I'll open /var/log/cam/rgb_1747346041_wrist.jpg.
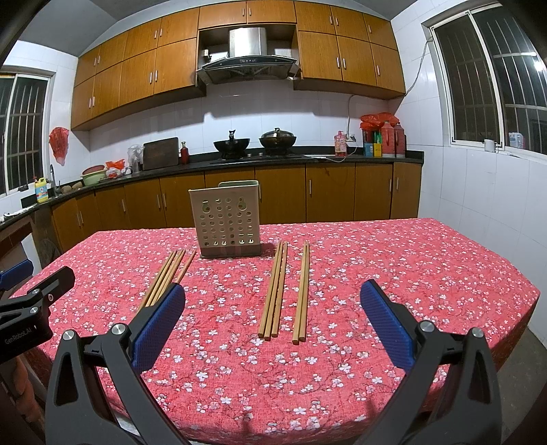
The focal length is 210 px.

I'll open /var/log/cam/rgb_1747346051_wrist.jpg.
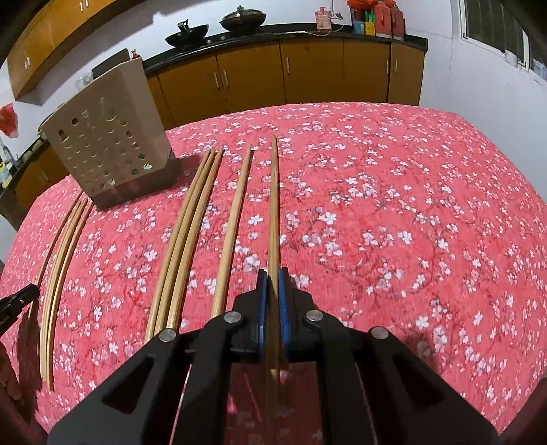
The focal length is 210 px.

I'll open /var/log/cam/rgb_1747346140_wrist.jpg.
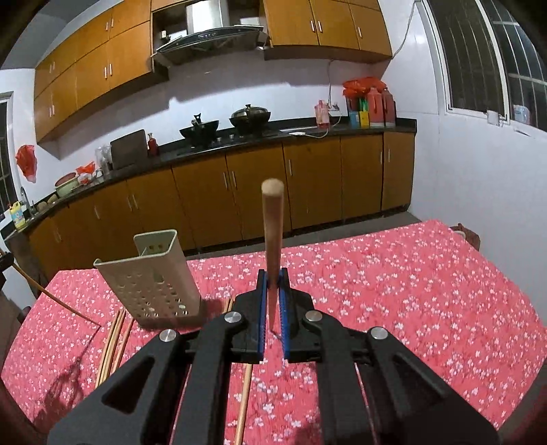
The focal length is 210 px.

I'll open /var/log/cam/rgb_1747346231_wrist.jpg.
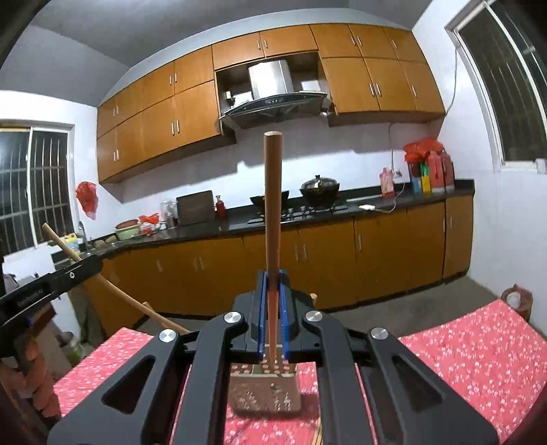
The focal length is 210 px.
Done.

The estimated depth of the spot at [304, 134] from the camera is one thousand seven hundred ninety-two millimetres.
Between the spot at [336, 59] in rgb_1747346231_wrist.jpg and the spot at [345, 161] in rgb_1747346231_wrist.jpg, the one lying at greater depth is the spot at [345, 161] in rgb_1747346231_wrist.jpg.
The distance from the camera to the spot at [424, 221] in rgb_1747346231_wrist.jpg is one thousand two hundred forty-three millimetres.
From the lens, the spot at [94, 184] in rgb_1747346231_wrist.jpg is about one thousand five hundred ninety millimetres away.
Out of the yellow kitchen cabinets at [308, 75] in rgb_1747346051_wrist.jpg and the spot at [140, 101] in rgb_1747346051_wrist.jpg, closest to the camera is the spot at [140, 101] in rgb_1747346051_wrist.jpg.
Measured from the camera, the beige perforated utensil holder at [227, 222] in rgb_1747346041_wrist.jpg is three hundred ninety-seven millimetres away.
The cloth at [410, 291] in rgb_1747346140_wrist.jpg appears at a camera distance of two hundred eighty-six millimetres.
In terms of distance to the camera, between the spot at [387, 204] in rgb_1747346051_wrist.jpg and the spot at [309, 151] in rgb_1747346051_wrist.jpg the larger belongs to the spot at [309, 151] in rgb_1747346051_wrist.jpg.
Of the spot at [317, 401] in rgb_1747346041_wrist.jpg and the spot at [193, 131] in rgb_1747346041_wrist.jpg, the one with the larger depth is the spot at [193, 131] in rgb_1747346041_wrist.jpg.
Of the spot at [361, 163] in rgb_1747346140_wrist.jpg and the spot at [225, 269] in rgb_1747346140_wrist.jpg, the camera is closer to the spot at [225, 269] in rgb_1747346140_wrist.jpg.
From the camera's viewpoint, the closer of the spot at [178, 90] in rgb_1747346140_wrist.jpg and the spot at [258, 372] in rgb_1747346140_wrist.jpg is the spot at [258, 372] in rgb_1747346140_wrist.jpg.
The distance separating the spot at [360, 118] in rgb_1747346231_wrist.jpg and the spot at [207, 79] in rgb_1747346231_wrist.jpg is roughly one thousand three hundred forty-seven millimetres.
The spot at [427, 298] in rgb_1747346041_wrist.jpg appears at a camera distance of two hundred forty-three millimetres.
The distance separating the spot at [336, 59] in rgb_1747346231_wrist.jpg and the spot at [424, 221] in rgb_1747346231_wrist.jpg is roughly one thousand four hundred forty-six millimetres.
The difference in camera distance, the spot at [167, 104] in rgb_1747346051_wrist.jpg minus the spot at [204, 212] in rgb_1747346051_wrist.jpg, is eight hundred eighty millimetres.
